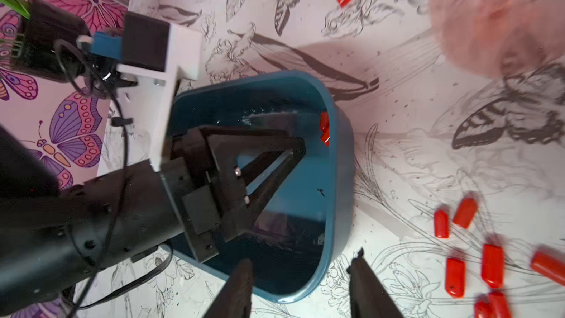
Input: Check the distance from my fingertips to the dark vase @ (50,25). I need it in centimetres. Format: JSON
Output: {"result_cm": 40}
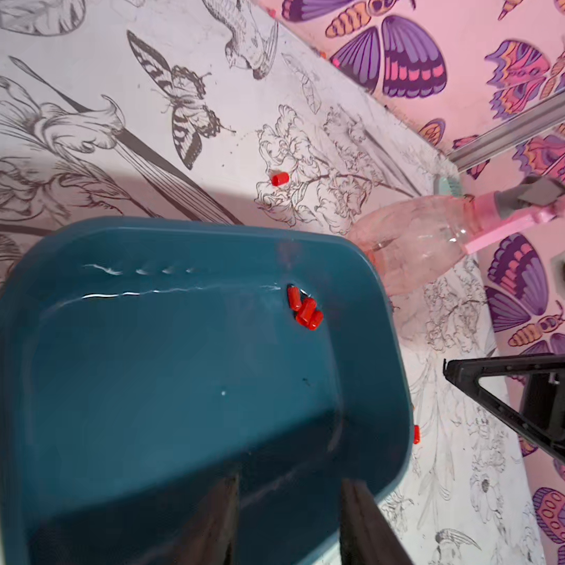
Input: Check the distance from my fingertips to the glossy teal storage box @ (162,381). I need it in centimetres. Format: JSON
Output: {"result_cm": 14}
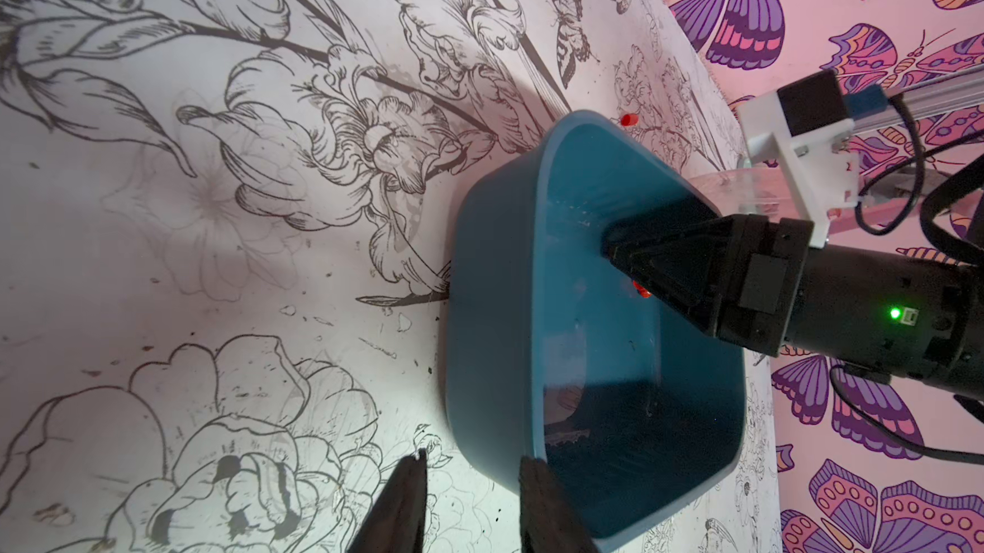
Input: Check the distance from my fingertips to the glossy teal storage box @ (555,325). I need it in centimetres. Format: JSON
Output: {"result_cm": 15}
